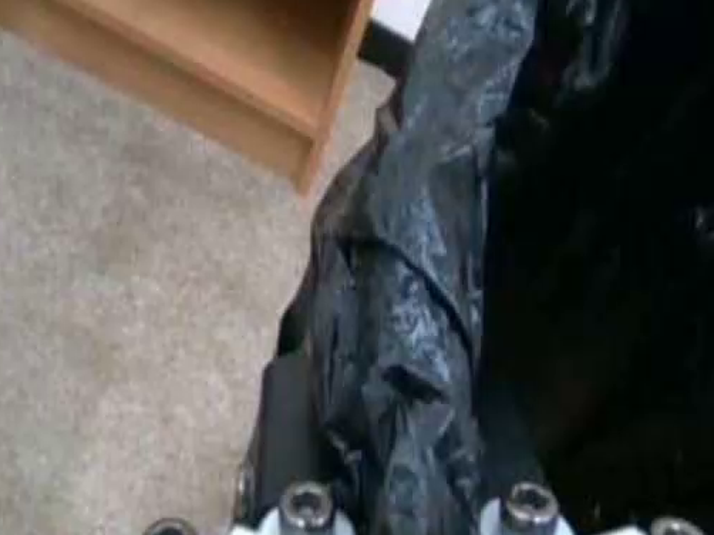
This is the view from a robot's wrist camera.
### Check whether the spot at pixel x=66, y=59 lies at a greater depth than the spot at pixel x=548, y=313. Return a boolean.
True

### How far back from the lens is the spot at pixel x=115, y=74? Round it.
Approximately 77 centimetres.

### What's the z-distance of the spot at pixel x=74, y=197 from the camera? Round it.
Approximately 65 centimetres.

### Say the depth of the spot at pixel x=41, y=125. Round it.
Approximately 69 centimetres.

### How far from the camera would you say the spot at pixel x=455, y=333 is? Round it.
Approximately 11 centimetres.

